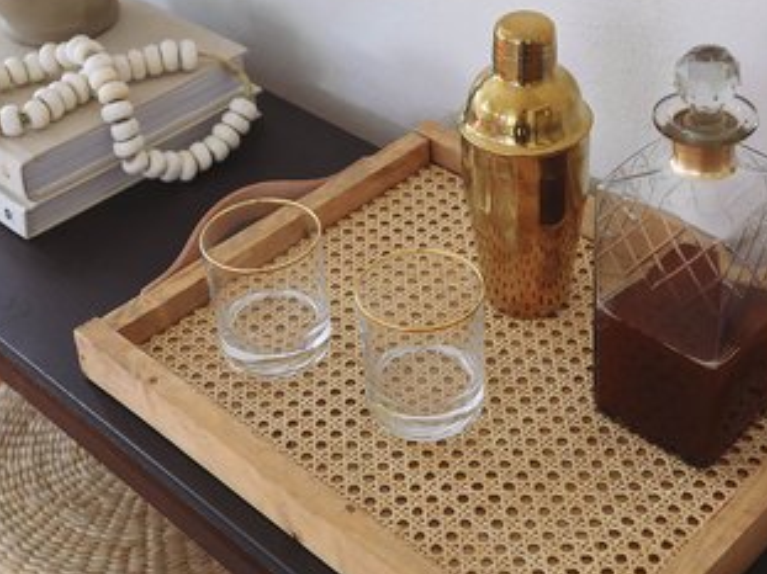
check: width of the shaker lid at (524, 92) < 0.2 metres? True or false?
=> true
I need the length of the gold cocktail shaker at (526, 168).
=> Best guess, 0.18 metres.
Is the drinking glass at (422, 341) small enough across to fit a 0.04 metres opening? True or false?
=> false
What's the actual width across the gold cocktail shaker at (526, 168)?
=> Just about 0.07 metres.
Work out how long the drinking glass at (422, 341) is.
=> 0.11 metres, roughly.
